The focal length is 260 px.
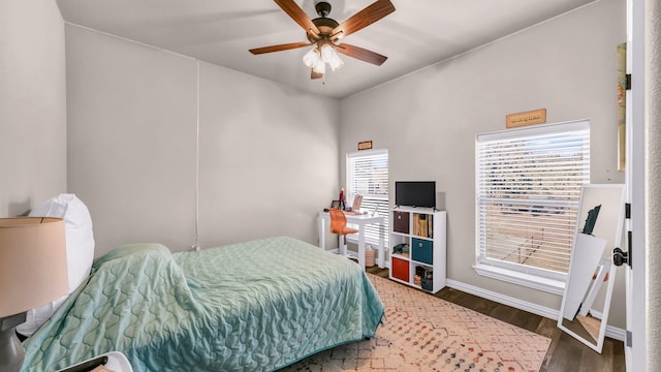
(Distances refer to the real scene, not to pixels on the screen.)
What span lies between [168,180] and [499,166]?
149 inches

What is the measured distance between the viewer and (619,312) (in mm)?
2059

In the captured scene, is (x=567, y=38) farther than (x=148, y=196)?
No

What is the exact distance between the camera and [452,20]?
238 cm

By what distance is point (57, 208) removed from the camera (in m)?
1.35

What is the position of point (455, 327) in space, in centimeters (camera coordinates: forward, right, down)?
(233, 115, 129)

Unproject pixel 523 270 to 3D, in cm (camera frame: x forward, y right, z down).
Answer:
(266, 201, 88)

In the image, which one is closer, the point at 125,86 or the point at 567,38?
the point at 567,38

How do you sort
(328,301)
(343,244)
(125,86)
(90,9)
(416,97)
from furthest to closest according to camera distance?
(343,244)
(416,97)
(125,86)
(90,9)
(328,301)

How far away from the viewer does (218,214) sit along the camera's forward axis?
3.37m

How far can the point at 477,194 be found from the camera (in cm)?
294

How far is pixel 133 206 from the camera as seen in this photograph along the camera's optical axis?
110 inches

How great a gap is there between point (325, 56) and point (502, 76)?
76.4 inches

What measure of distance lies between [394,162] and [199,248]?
2864 mm

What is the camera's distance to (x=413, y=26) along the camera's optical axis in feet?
8.11

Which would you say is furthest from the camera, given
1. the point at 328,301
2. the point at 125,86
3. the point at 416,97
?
the point at 416,97

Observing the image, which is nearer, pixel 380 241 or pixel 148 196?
pixel 148 196

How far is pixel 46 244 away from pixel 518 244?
3440mm

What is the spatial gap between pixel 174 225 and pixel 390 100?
3.34 m

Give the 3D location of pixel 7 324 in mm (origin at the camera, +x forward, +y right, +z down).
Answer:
(724, -914, 394)

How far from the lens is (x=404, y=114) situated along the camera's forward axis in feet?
11.8

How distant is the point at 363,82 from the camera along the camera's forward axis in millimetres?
3828

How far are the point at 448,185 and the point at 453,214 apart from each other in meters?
0.36
